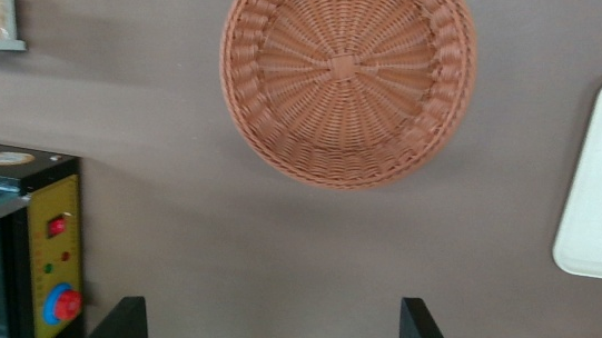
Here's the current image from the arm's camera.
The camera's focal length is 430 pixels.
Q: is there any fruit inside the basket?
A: no, the basket is empty.
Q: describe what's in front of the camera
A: a round, brownish-pink woven basket sits on a plain grey surface near the top of the view. on the left is a black and yellow box with red controls, and part of a white object with a rounded corner shows on the right. two dark gripper tips poke in at the bottom.
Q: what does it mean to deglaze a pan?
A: adding liquid to loosen the browned bits
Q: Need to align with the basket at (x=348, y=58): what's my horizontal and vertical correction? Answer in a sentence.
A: To point right at the basket at (x=348, y=58), I need to shift 6.4 centimeters right and 12.2 centimeters up.
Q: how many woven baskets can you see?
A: there is one woven basket.
